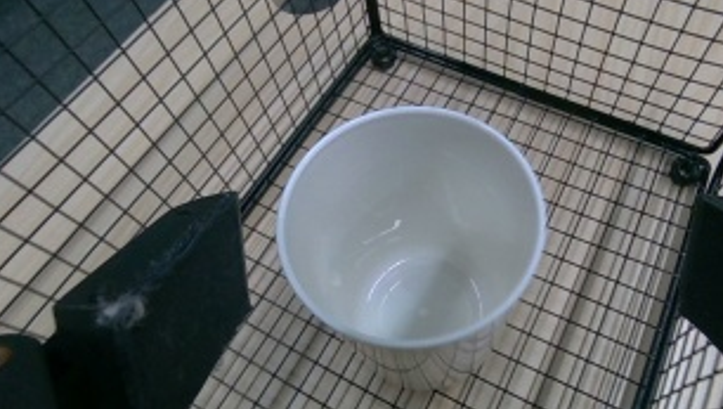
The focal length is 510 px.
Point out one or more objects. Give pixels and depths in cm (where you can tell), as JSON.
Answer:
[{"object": "basket", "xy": [577, 5]}, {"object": "cup", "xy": [414, 218], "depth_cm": 21.4}]

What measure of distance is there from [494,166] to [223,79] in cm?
21.7

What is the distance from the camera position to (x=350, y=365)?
0.759 ft

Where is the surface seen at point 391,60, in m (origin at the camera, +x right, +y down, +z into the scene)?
(0.018, -0.087, 0.305)

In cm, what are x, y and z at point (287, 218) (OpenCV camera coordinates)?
(-2.0, 0.4, 14.6)

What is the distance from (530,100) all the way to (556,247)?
9.1cm

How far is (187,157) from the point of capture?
300 mm

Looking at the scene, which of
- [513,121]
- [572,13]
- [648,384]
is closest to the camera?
[648,384]

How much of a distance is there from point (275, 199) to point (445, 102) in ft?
0.360

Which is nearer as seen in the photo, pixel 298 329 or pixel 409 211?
pixel 409 211

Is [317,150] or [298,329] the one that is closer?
[317,150]

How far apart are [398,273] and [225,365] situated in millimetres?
87

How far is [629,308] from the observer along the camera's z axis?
0.730 feet

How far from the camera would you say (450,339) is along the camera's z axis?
0.121 m

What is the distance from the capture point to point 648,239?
9.20 inches

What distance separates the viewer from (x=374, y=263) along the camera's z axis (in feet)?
0.761

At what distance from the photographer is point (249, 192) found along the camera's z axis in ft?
0.911

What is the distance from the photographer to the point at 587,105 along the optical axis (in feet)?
0.914
